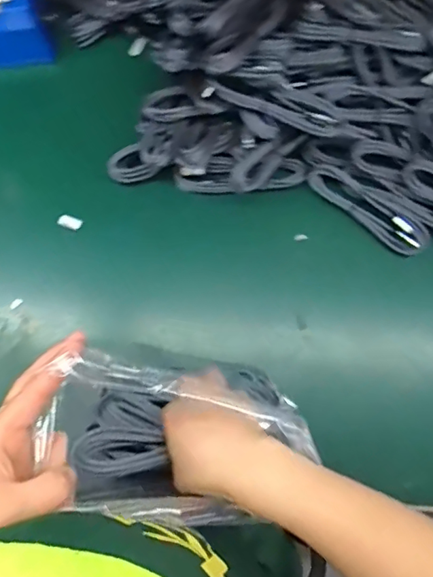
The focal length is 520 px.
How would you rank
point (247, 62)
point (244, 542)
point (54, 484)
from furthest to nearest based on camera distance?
point (247, 62)
point (244, 542)
point (54, 484)

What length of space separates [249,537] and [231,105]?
0.44 m

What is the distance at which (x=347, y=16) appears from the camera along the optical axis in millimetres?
587

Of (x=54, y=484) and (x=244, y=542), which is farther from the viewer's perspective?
(x=244, y=542)

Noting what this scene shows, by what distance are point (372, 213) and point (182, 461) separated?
0.39 meters

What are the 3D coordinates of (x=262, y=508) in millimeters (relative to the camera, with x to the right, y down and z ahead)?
(28, 135, 326)

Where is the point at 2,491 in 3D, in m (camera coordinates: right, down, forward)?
(-0.122, 0.116, 0.305)

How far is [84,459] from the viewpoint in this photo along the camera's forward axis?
398 millimetres

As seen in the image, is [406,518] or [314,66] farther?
[314,66]

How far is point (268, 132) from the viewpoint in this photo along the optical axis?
0.60 meters

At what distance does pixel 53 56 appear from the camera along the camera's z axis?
69.6cm

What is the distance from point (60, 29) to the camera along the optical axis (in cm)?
67.5

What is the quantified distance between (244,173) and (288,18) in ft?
0.60

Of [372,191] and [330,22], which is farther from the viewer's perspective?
[372,191]

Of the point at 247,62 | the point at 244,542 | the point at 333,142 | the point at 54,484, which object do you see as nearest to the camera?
the point at 54,484

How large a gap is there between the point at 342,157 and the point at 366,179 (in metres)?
0.04

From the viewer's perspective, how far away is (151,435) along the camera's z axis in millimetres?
415

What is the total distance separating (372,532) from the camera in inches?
12.07

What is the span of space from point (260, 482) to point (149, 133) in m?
0.42

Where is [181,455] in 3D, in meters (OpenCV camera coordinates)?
(-0.025, 0.117, 0.372)

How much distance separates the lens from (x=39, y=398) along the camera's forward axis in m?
0.33

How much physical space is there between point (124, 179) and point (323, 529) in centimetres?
45.6

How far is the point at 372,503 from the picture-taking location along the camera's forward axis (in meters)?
0.32
